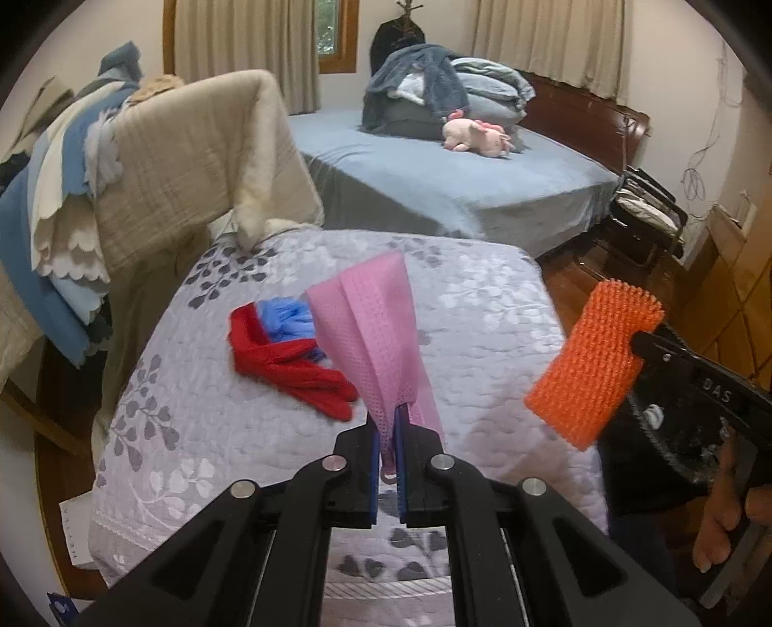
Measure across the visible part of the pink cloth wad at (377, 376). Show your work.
Actual span ≈ 6.4 cm
Edge pixels: (353, 266), (391, 439)
Span in the image = √((391 - 353)² + (439 - 266)²) = 177 px
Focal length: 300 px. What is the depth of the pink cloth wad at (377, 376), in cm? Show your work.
Distance = focal length × actual span / span in the image = 300 × 6.4 / 177 = 10.8 cm
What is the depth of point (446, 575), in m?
0.182
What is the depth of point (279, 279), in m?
0.406
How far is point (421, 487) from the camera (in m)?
0.069
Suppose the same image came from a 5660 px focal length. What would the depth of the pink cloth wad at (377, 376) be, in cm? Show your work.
Distance = focal length × actual span / span in the image = 5660 × 6.4 / 177 = 204.7 cm
